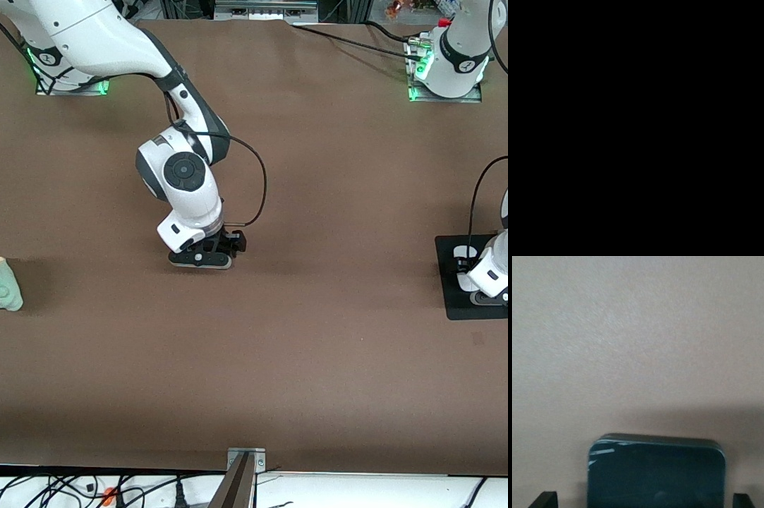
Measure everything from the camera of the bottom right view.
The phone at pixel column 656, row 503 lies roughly 0.008 m from the fingertips.
